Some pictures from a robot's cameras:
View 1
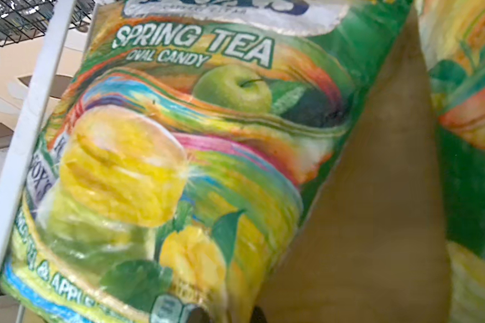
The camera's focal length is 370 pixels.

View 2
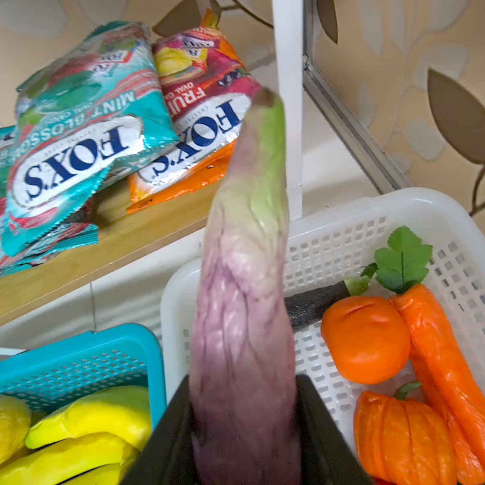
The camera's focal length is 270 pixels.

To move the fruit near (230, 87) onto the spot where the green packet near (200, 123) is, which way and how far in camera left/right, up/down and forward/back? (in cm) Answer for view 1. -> left: 0.8 centimeters, down: 0.9 centimeters, back: 0.4 centimeters
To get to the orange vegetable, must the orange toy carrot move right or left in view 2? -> left
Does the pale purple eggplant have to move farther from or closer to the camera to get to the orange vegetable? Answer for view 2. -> farther
